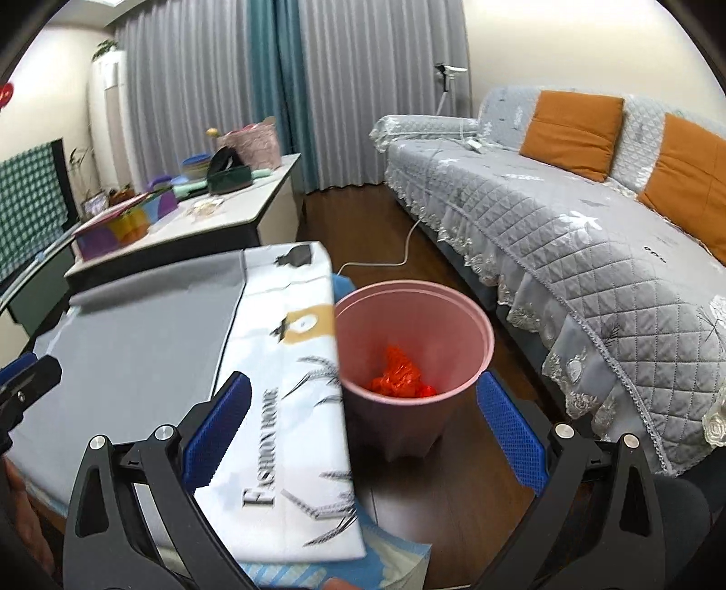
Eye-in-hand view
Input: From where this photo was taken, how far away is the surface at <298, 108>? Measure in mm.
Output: 1752 millimetres or so.
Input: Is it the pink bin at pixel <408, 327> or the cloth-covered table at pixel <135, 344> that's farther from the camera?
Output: The pink bin is farther.
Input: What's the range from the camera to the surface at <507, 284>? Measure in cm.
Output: Maybe 59.9 centimetres.
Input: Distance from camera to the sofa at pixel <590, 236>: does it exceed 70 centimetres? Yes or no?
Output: No
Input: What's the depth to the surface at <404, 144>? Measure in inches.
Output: About 53.2 inches.
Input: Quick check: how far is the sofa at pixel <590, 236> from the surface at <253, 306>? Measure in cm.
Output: Straight line: 54.4 centimetres.
